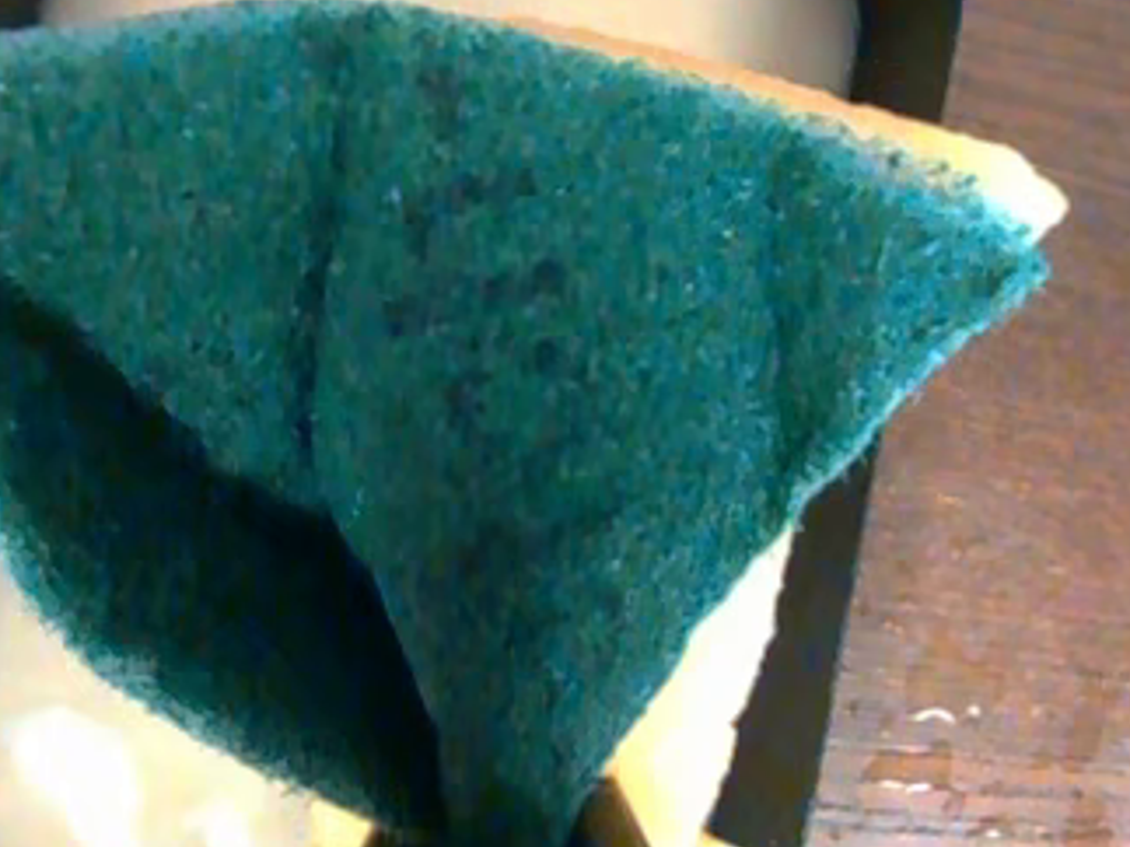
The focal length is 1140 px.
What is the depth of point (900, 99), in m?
0.23
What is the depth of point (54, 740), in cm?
23.6
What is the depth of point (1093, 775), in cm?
26.1
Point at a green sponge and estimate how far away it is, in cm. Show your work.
Pixel: (432, 316)
Edge pixels: (105, 677), (561, 48)
Size in pixels = sqrt((561 - 105)^2 + (677 - 48)^2) = 777 px
Real size ≈ 5.3 cm
Depth = focal length * real size / size in pixels = 1140 * 5.3 / 777 = 7.8 cm
